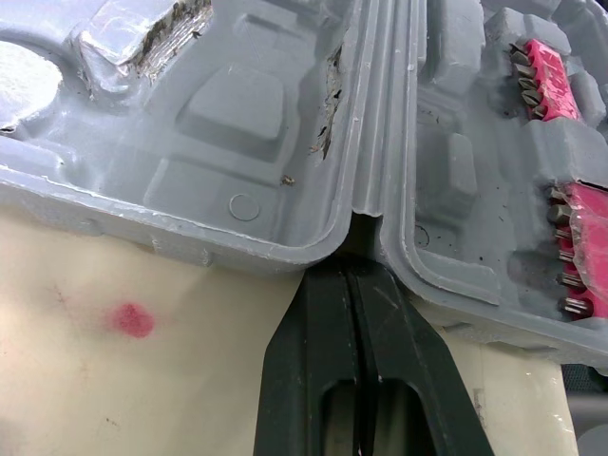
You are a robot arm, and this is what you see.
What is the distance between the camera and the point at (29, 318) (inches)? Answer in a sentence. The camera is 3.2 inches from the point at (29, 318).
How far is the point at (202, 118) from the point at (472, 329) (inches)? Answer in a sentence. That's roughly 3.6 inches.
Work out whether the point at (472, 329) or the point at (366, 298) is the more distant one. Answer in a sentence. The point at (472, 329) is further.
